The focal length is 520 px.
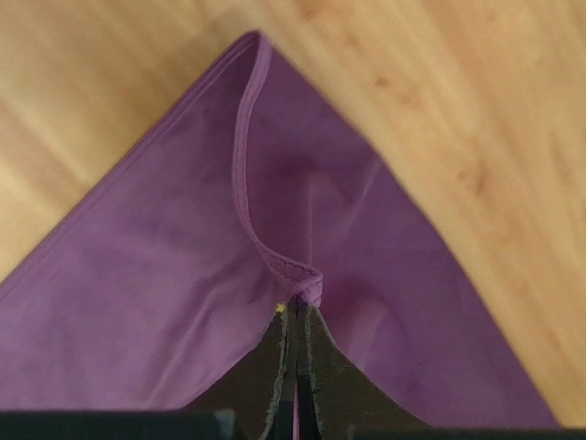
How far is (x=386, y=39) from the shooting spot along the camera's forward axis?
1.098 feet

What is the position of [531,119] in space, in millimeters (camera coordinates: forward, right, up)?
(398, 184, 77)

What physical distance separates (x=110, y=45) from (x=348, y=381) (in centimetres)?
23.8

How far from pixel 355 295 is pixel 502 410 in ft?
0.656

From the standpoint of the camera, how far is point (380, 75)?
0.337 meters

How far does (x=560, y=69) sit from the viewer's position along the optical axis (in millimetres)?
403

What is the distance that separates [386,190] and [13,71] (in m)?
0.227

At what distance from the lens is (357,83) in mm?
331

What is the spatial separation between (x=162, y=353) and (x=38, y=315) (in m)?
0.072

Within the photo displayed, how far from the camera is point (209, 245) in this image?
30.7 centimetres

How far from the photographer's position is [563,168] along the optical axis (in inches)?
16.66

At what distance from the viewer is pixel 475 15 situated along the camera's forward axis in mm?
360

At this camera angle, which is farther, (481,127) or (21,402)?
(481,127)

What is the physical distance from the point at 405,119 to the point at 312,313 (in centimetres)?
24.4

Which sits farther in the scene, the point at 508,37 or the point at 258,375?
the point at 508,37

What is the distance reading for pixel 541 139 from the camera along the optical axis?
407 mm

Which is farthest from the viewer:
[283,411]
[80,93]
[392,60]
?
[392,60]

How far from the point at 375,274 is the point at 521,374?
19.1cm

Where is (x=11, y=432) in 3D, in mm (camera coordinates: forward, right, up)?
(32, -18, -13)

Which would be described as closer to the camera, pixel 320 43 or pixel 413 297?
pixel 320 43

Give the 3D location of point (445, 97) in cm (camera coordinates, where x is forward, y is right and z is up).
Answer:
(36.2, 10.6, 8.4)

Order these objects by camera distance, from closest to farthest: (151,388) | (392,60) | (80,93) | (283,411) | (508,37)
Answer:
1. (283,411)
2. (80,93)
3. (151,388)
4. (392,60)
5. (508,37)

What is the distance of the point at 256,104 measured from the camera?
0.305m
